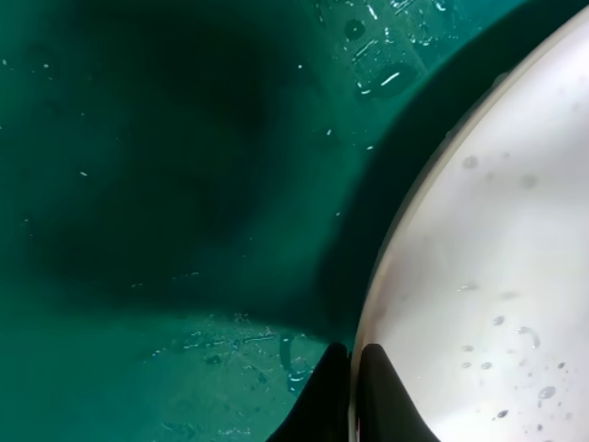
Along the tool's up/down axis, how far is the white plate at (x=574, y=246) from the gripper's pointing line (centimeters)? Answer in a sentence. That's 1.8 centimetres up, gripper frame.
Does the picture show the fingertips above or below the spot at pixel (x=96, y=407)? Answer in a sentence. The fingertips appear above the spot at pixel (x=96, y=407) in the picture.
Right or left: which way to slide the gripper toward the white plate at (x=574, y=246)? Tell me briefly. Right.
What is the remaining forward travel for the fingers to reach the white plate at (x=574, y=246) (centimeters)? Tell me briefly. Looks like 2.5 centimetres.
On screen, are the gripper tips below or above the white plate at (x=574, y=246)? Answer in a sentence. In the shot, the gripper tips are below the white plate at (x=574, y=246).
